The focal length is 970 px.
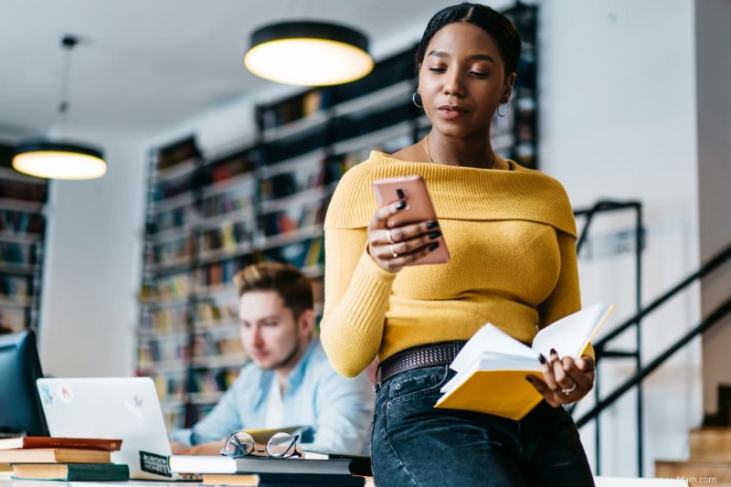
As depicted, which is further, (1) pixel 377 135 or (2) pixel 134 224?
(2) pixel 134 224

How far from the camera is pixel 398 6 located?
18.7 feet

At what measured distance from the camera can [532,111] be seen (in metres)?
5.20

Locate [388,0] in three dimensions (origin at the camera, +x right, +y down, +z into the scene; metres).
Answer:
(0.14, -1.41, 5.61)

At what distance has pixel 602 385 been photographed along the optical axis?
483 cm

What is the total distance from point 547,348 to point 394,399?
0.20 metres

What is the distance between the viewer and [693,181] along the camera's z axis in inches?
179

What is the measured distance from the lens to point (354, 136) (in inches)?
247

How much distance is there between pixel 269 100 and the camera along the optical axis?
7180 millimetres

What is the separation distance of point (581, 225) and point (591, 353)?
374cm

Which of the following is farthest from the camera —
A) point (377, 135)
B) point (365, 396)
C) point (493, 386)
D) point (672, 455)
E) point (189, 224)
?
point (189, 224)

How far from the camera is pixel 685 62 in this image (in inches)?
183

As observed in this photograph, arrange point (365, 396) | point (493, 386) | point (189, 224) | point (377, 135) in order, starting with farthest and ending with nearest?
point (189, 224) > point (377, 135) > point (365, 396) > point (493, 386)

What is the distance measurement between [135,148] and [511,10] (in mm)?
4363

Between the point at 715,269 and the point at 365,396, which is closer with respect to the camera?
the point at 365,396

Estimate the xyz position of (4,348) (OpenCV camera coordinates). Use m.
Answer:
(-0.76, 0.22, 2.03)

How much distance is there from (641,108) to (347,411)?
9.32 ft

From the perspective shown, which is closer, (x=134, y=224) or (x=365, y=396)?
(x=365, y=396)

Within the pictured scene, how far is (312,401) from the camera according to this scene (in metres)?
2.78

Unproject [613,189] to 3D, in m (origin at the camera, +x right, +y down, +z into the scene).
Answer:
(1.24, -0.27, 4.85)

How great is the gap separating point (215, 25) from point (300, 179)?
132cm

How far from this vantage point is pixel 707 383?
4496 mm

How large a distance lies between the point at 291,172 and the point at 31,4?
2.08 meters
